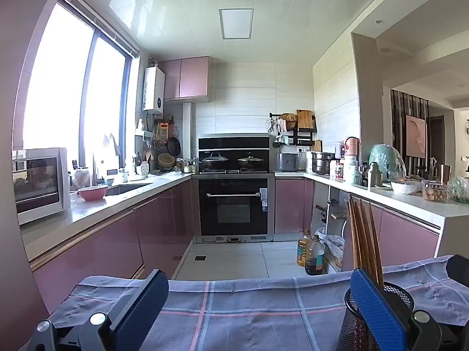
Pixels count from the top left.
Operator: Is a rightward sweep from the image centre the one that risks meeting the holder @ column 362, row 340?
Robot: yes
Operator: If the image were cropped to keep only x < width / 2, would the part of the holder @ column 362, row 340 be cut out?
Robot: yes
